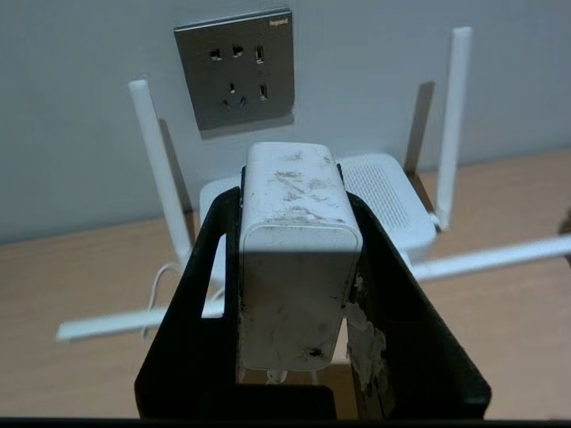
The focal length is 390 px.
So is the grey plate at [234, 70] further from the camera than 21cm, would you say? Answer yes or no.
yes
Which one is more in the foreground, the scuffed white box at [297, 255] or the router at [391, 197]?
the scuffed white box
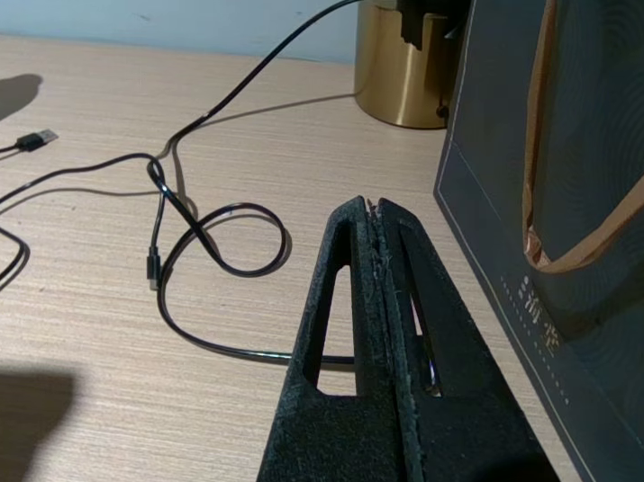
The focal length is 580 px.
So is point [212, 112] further from the camera than 90cm, would you say? Answer yes or no.
no
Which one is more in the foreground, point [341, 37] or point [621, 49]?
point [621, 49]
